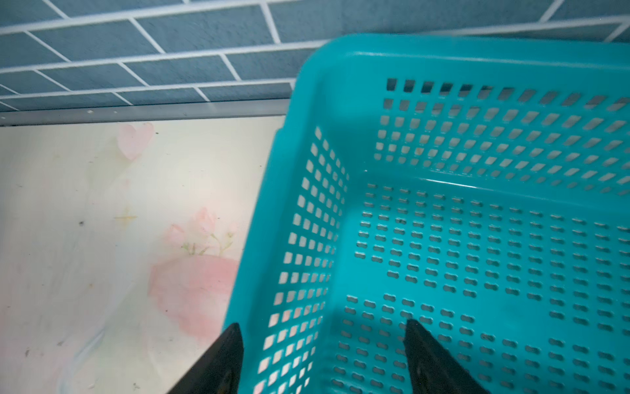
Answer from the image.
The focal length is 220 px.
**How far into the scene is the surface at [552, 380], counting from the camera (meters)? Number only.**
0.161

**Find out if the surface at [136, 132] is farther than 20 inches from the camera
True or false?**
False

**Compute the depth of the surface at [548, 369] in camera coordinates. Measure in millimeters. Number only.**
163

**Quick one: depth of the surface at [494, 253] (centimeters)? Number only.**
18.6

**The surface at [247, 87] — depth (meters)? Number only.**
0.267

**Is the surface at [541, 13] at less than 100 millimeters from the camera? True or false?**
False

